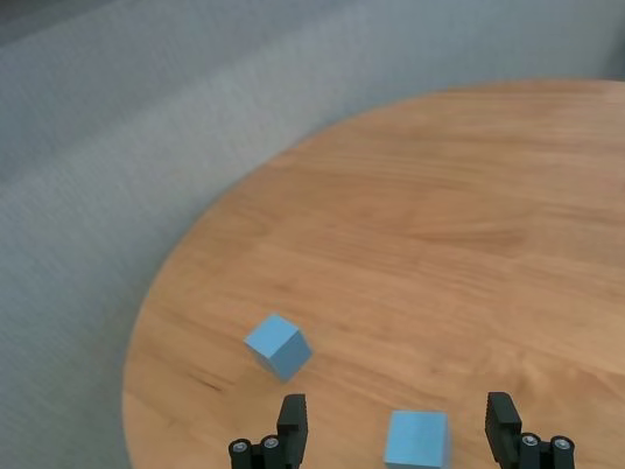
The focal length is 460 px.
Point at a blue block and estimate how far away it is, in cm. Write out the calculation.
Location: (278, 345)
Edge pixels: (258, 325), (300, 366)
Size in the image = √((300 − 258)² + (366 − 325)²) = 59 px
Physical size ≈ 4.2 cm
Depth = focal length × physical size ÷ size in the image = 460 × 4.2 ÷ 59 = 32.7 cm
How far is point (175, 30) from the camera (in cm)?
45.0
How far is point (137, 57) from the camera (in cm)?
43.7
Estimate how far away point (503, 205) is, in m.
0.406
